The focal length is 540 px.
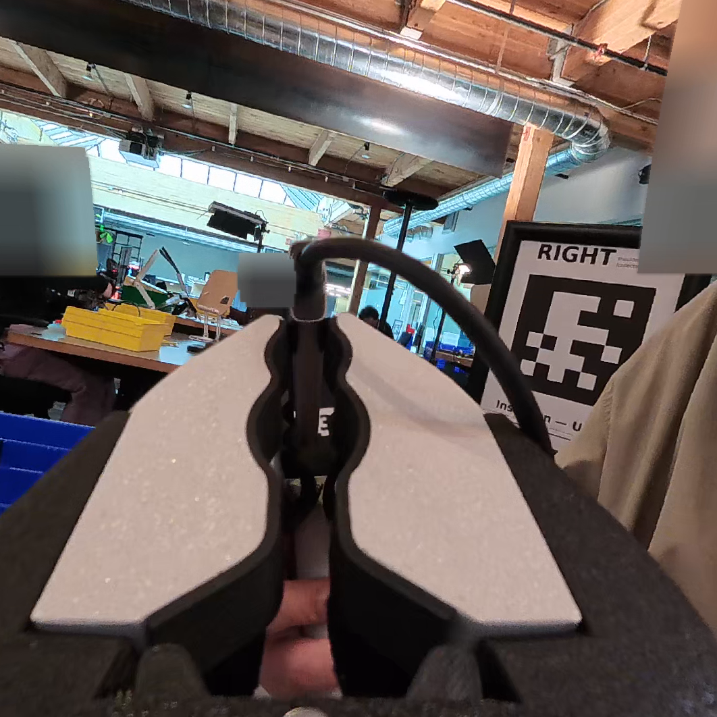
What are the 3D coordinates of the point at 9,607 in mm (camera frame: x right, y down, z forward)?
(-42, 30, 60)

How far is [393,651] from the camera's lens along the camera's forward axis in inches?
2.84

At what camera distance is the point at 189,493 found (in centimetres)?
7.7

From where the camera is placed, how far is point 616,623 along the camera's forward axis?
0.213 feet

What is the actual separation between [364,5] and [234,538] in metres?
4.72

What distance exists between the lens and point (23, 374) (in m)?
1.90

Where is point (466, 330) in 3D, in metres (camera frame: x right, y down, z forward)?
(0.019, -0.005, 0.100)

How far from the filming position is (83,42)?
150.29 inches

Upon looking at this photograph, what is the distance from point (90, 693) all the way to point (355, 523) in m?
0.04

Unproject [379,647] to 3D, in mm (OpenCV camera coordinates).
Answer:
(2, 39, 74)

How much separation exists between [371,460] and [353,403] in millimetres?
15

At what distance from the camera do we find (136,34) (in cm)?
383.9

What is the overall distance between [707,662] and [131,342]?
1.90m

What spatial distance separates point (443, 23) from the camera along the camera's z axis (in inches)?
162.40

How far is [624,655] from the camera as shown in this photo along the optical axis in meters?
0.06

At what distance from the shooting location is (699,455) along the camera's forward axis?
14.47 inches
